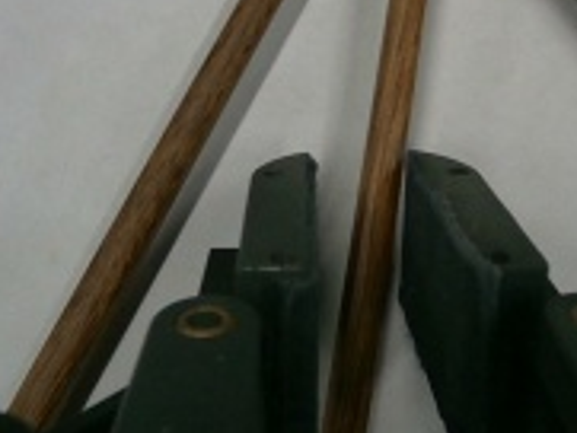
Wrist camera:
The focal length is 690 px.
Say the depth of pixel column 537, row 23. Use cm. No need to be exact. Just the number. 12
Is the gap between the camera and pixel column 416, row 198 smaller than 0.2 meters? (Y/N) Y
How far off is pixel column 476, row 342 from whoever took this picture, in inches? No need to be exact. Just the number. 3
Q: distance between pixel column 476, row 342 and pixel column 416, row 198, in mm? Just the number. 23
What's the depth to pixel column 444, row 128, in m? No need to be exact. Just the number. 0.12
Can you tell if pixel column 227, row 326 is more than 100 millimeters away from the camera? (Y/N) N
